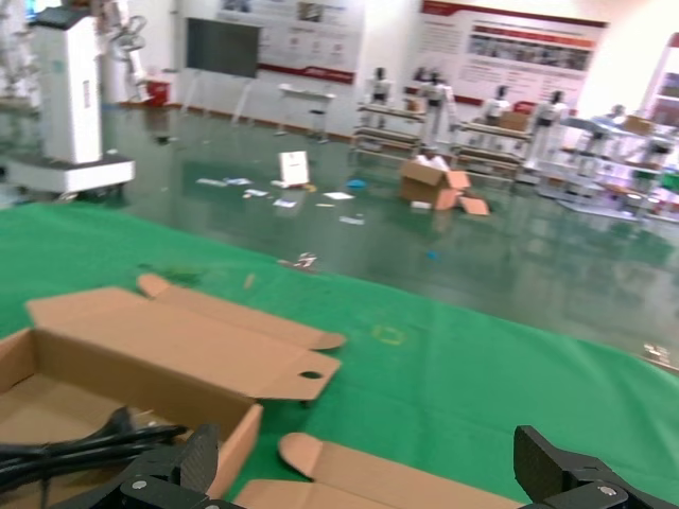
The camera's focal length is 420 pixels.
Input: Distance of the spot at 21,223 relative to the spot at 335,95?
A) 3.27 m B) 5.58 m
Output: B
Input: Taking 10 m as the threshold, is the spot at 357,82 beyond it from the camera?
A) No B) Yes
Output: A
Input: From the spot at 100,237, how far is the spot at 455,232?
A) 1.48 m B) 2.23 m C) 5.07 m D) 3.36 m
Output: D
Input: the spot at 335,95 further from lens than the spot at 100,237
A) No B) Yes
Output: B
